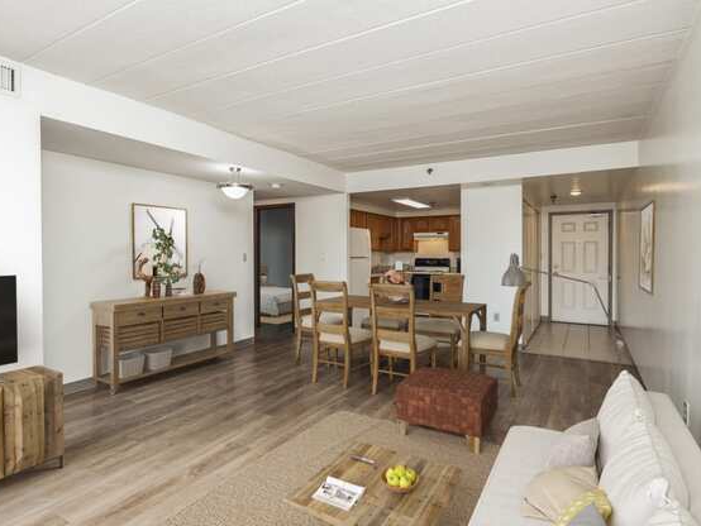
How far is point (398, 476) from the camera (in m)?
1.784
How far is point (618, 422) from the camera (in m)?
1.660
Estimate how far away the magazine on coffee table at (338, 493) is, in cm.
174.7
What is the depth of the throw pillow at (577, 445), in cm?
160.8
